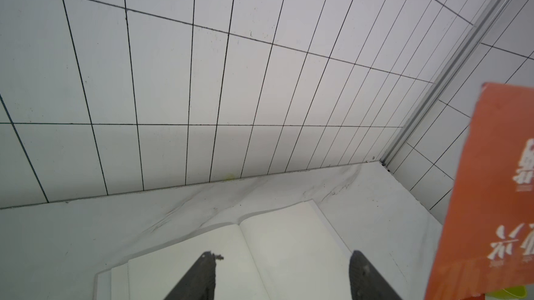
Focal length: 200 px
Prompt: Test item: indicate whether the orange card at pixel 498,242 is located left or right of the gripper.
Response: Right.

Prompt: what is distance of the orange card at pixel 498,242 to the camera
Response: About 9.6 cm.

